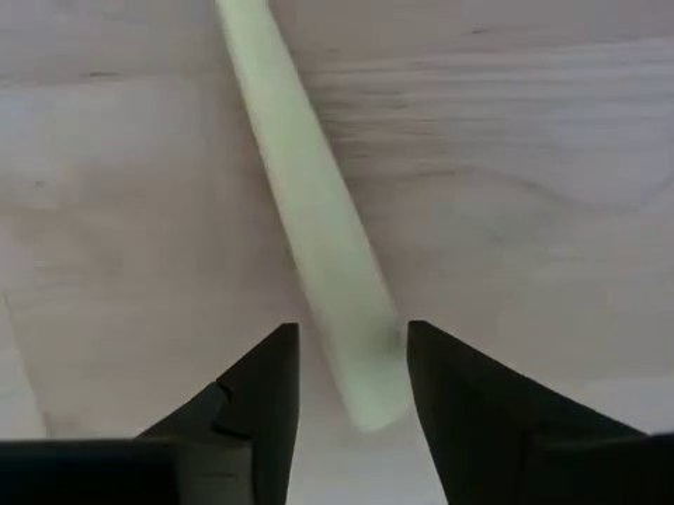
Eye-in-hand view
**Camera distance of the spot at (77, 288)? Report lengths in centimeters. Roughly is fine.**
11

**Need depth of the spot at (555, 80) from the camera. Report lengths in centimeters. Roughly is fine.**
12

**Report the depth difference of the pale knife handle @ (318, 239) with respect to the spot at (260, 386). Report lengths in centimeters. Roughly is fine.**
4

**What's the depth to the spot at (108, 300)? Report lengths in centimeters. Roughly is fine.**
12

